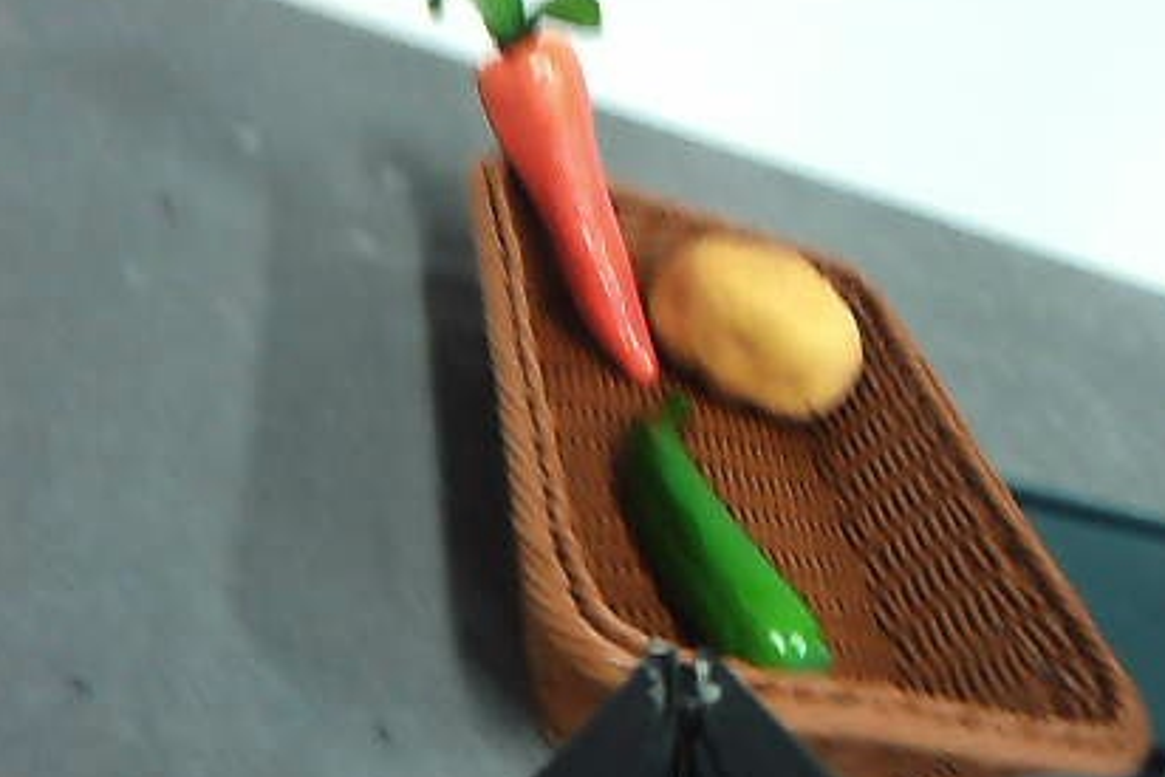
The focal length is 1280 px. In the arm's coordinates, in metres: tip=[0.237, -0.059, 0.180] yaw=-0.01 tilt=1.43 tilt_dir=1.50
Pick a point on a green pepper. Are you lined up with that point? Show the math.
Green pepper: at (713, 555)
Spot straight below the gripper: below the image
Gap right in the image ≈ 0.065 m
Gap up in the image ≈ 0.220 m
Image right, in the arm's axes = (cos(yaw), sin(yaw)) = (cos(-0.01), sin(-0.01)) = (1.000, -0.010)
Image up, in the arm's axes = (-sin(yaw), cos(yaw)) = (0.010, 1.000)
Move = gap right * image right + gap up * image up = 0.065 * (1.000, -0.010) + 0.220 * (0.010, 1.000) = (0.067, 0.219) m
New position = tip + move = (0.237, -0.059) + (0.067, 0.219) = (0.304, 0.160) m
Length of the move = sqrt(0.067^2 + 0.219^2) = 0.229 m
Lined up (within 0.02 m)? 0.229 >= 0.02, so no
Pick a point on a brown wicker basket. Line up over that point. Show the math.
Brown wicker basket: at (999, 665)
Spot straight below the gripper: below the image
Gap right in the image ≈ 0.167 m
Gap up in the image ≈ 0.222 m
Image right, in the arm's axes = (cos(yaw), sin(yaw)) = (cos(-0.01), sin(-0.01)) = (1.000, -0.010)
Image up, in the arm's axes = (-sin(yaw), cos(yaw)) = (0.010, 1.000)
Move = gap right * image right + gap up * image up = 0.167 * (1.000, -0.010) + 0.222 * (0.010, 1.000) = (0.169, 0.220) m
New position = tip + move = (0.237, -0.059) + (0.169, 0.220) = (0.406, 0.161) m
Length of the move = sqrt(0.169^2 + 0.220^2) = 0.277 m
Already lined up (within 0.02 m)? 0.277 >= 0.02, so no
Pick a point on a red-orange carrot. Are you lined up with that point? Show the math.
Red-orange carrot: at (561, 193)
Spot straight below the gripper: below the image
Gap right in the image ≈ -0.013 m
Gap up in the image ≈ 0.370 m
Image right, in the arm's axes = (cos(yaw), sin(yaw)) = (cos(-0.01), sin(-0.01)) = (1.000, -0.010)
Image up, in the arm's axes = (-sin(yaw), cos(yaw)) = (0.010, 1.000)
Move = gap right * image right + gap up * image up = -0.013 * (1.000, -0.010) + 0.370 * (0.010, 1.000) = (-0.009, 0.370) m
New position = tip + move = (0.237, -0.059) + (-0.009, 0.370) = (0.228, 0.311) m
Length of the move = sqrt((-0.009)^2 + 0.370^2) = 0.370 m
Lined up (within 0.02 m)? 0.370 >= 0.02, so no
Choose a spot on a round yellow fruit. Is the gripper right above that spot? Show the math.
Round yellow fruit: at (753, 320)
Spot straight below the gripper: below the image
Gap right in the image ≈ 0.074 m
Gap up in the image ≈ 0.356 m
Image right, in the arm's axes = (cos(yaw), sin(yaw)) = (cos(-0.01), sin(-0.01)) = (1.000, -0.010)
Image up, in the arm's axes = (-sin(yaw), cos(yaw)) = (0.010, 1.000)
Move = gap right * image right + gap up * image up = 0.074 * (1.000, -0.010) + 0.356 * (0.010, 1.000) = (0.078, 0.355) m
New position = tip + move = (0.237, -0.059) + (0.078, 0.355) = (0.315, 0.296) m
Length of the move = sqrt(0.078^2 + 0.355^2) = 0.363 m
Lined up (within 0.02 m)? 0.363 >= 0.02, so no
